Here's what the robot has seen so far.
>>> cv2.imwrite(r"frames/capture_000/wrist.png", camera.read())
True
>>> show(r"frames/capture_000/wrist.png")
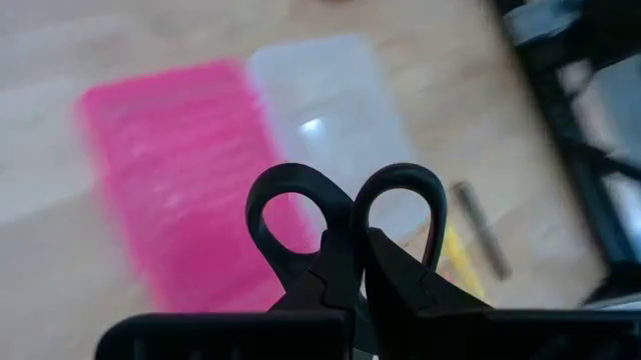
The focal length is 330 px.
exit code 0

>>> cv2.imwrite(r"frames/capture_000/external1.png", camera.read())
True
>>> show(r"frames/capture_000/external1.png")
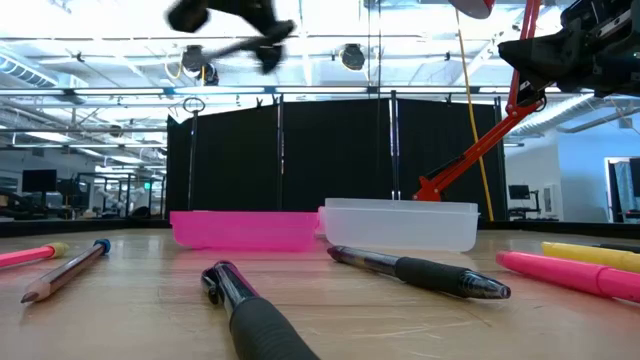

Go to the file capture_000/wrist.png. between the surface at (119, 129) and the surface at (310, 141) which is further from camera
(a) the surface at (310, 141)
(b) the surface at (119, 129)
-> a
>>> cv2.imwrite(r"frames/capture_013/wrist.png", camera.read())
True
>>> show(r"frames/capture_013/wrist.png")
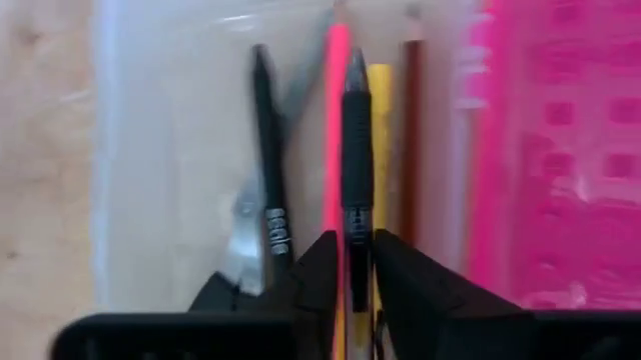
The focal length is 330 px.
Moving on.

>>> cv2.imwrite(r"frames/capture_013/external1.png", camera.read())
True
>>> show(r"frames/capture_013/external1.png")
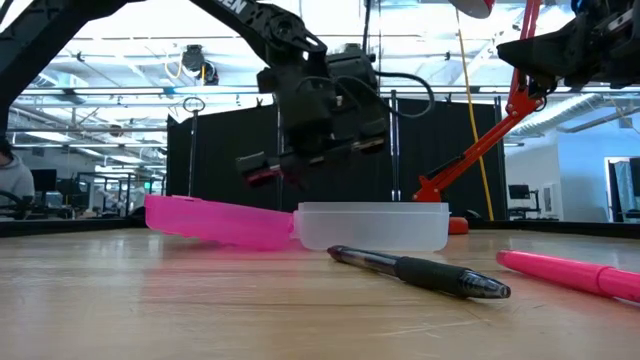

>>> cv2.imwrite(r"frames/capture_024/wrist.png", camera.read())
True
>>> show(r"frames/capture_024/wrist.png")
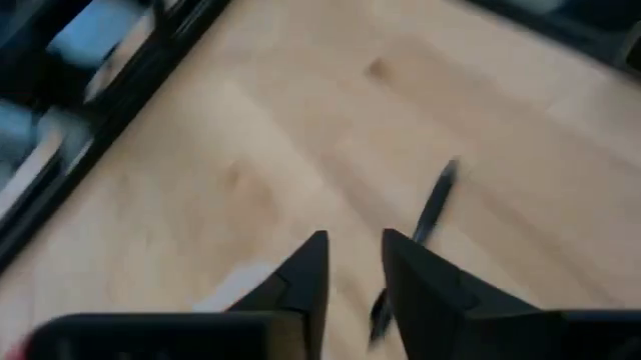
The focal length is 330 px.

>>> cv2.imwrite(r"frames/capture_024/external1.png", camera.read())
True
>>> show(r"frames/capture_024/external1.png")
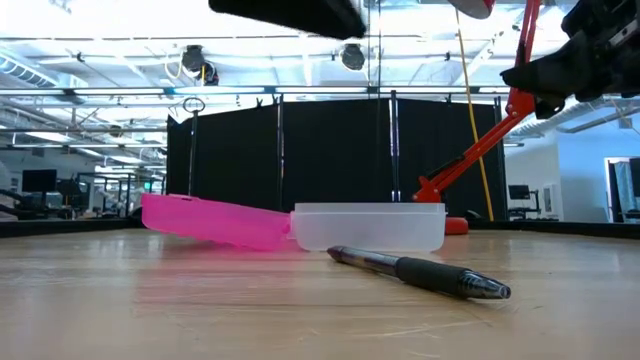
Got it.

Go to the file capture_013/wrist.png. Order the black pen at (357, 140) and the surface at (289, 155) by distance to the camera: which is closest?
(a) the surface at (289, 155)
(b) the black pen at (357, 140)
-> b
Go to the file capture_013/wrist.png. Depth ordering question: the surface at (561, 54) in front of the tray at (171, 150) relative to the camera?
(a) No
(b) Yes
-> b
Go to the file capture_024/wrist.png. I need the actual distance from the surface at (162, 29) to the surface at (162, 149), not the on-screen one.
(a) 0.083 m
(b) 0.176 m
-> b
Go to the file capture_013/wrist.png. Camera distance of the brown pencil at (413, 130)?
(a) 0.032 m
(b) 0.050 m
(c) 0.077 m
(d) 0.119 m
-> d
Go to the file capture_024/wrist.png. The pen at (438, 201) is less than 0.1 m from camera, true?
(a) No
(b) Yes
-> a
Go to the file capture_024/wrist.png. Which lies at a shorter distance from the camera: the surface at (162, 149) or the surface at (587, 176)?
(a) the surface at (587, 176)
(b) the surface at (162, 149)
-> a
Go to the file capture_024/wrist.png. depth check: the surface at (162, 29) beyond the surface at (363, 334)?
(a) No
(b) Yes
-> b
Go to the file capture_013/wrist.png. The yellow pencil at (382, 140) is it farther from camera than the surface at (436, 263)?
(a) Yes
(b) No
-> a
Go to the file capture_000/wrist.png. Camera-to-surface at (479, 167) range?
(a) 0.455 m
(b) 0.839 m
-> a
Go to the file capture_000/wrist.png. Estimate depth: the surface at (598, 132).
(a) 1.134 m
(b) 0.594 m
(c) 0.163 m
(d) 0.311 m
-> b
